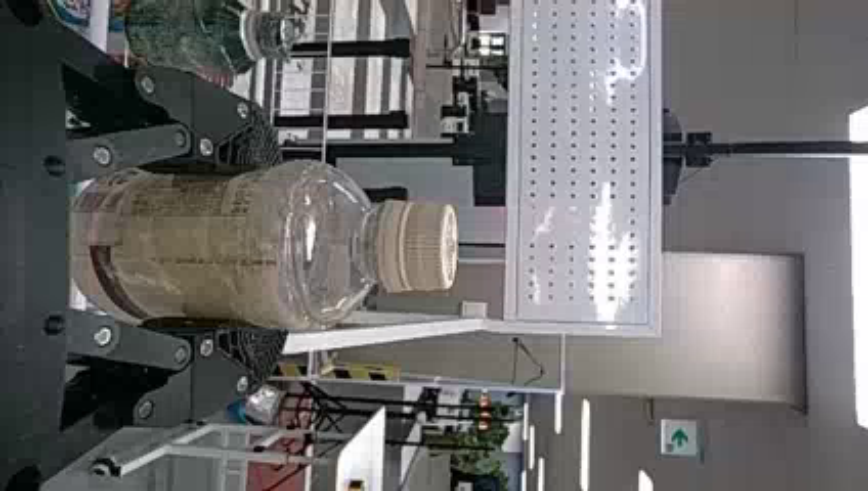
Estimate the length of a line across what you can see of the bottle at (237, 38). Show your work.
Real span: about 14.0 cm
Opposite edges: (127, 38), (297, 38)
Apparent span = 297 - 127 = 170 px
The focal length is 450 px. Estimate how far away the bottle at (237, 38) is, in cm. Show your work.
Distance = focal length * real span / apparent span = 450 * 14.0 / 170 = 37.1 cm
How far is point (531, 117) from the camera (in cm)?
56.8
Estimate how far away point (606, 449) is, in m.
3.299
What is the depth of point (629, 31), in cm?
56.6
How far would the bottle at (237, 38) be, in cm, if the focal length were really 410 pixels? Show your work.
Distance = focal length * real span / apparent span = 410 * 14.0 / 170 = 33.8 cm
